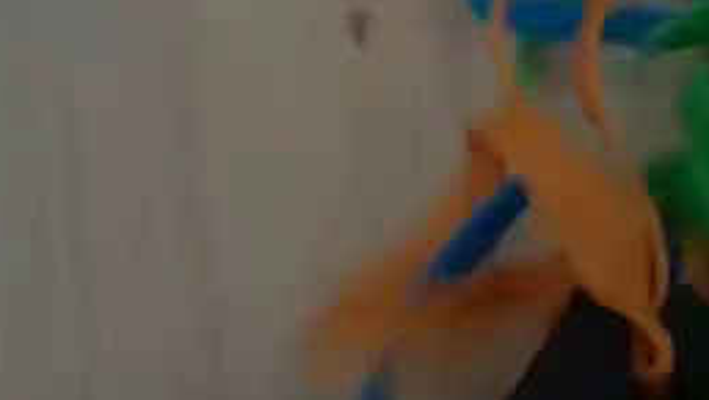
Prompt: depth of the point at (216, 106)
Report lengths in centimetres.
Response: 14.9 centimetres.

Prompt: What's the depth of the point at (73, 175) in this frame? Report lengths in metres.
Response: 0.151 metres.

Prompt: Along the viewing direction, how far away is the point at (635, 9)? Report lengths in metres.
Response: 0.133 metres.

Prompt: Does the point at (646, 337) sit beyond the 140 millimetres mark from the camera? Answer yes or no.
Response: No.

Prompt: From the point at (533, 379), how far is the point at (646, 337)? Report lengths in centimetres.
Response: 1.5 centimetres.

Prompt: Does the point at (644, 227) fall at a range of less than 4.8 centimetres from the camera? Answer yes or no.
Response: No.

